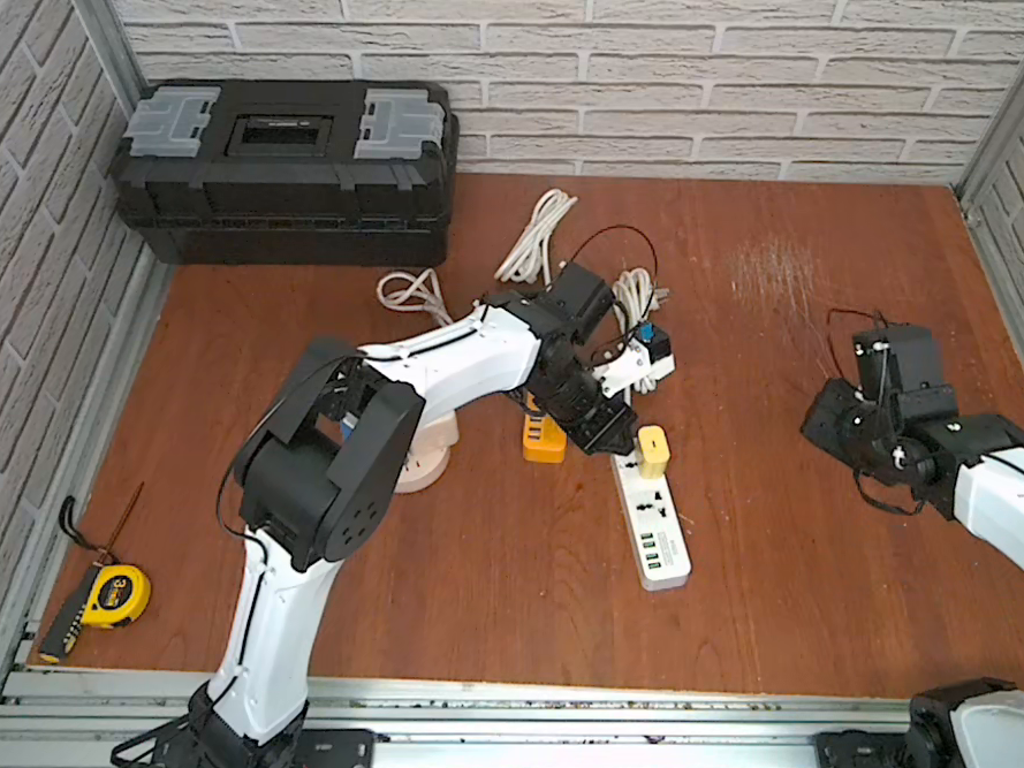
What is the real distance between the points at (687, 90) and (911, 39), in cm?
29.3
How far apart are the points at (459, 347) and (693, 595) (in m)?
0.420
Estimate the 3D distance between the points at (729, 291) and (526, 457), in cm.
36.6
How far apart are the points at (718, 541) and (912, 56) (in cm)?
68.3
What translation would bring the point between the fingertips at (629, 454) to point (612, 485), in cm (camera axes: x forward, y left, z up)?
0.8, 1.8, -3.7
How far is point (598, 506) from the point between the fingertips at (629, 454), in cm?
6.8
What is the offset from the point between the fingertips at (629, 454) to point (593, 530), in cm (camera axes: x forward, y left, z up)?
-1.9, 4.1, -7.9
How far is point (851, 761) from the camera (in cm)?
76.0
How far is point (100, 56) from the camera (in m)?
1.059
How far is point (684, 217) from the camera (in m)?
1.202
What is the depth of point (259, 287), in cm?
111.2
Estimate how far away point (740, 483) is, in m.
0.946
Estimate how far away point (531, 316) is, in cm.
74.0
